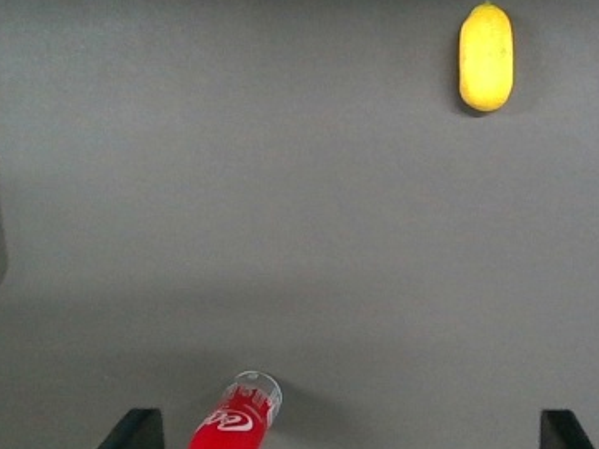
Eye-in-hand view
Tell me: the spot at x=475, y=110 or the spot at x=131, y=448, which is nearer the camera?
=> the spot at x=131, y=448
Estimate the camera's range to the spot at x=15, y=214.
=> 63.1cm
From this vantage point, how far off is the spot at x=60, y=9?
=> 59.1cm
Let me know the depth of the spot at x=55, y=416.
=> 66.2cm
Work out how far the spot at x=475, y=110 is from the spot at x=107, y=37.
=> 32.2cm
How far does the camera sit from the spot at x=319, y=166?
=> 57.7cm
